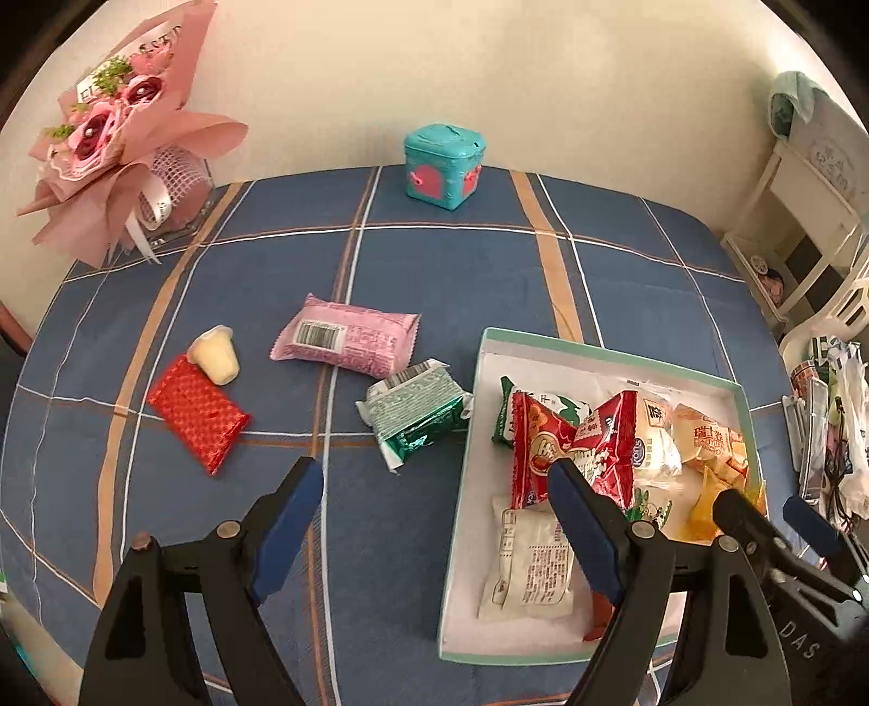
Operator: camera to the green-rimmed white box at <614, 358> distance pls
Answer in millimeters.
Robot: 249 mm
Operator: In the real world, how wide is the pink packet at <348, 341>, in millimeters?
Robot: 48 mm
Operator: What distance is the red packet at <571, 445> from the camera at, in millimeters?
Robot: 175 mm
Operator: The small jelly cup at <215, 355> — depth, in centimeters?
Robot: 22.7 cm
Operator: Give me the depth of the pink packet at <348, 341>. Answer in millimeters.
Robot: 234 mm
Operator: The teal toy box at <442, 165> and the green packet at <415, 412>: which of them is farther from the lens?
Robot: The teal toy box
